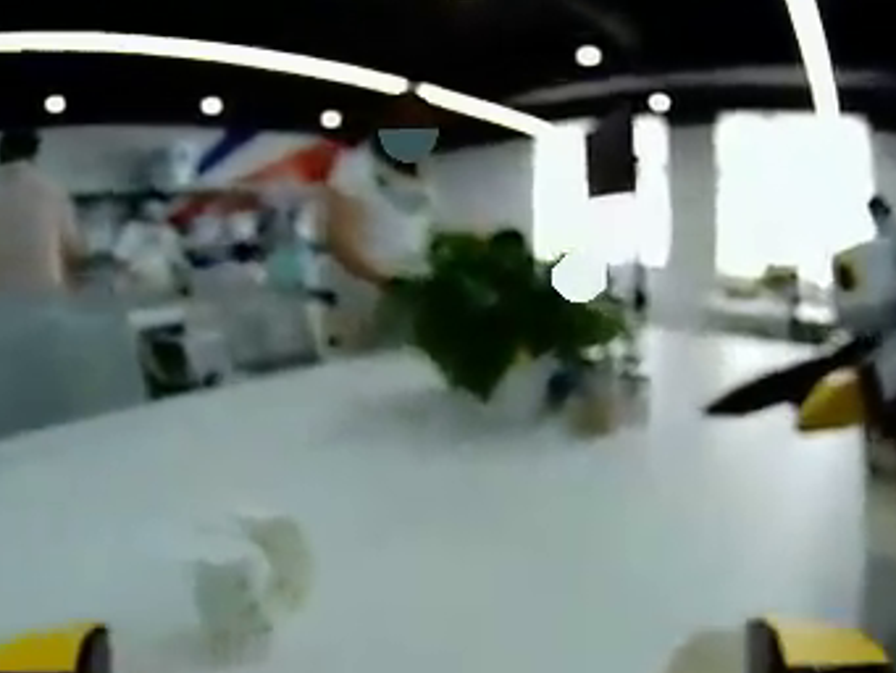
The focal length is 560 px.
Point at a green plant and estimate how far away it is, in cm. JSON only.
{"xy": [490, 308], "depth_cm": 77.1}
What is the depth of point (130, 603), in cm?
42.2
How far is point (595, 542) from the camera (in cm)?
52.1
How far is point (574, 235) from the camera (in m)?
5.929
